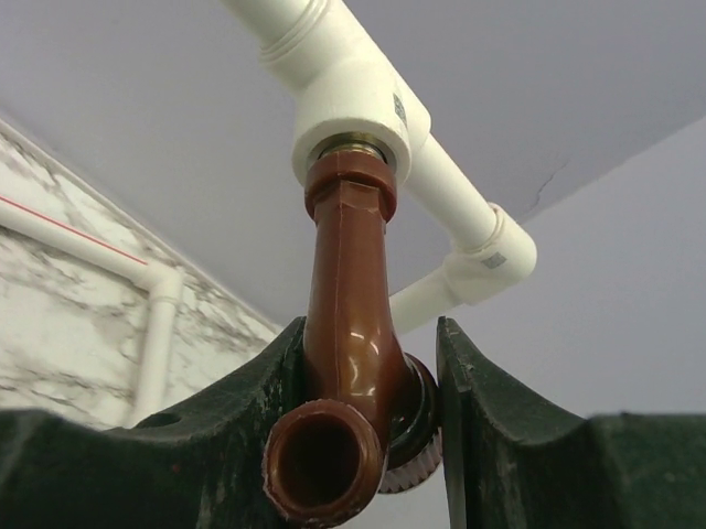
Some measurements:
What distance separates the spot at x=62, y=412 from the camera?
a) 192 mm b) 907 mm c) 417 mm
c
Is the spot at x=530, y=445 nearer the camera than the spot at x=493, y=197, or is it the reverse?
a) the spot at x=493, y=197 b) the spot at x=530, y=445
b
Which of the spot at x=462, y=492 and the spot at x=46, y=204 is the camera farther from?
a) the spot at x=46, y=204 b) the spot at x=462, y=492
a
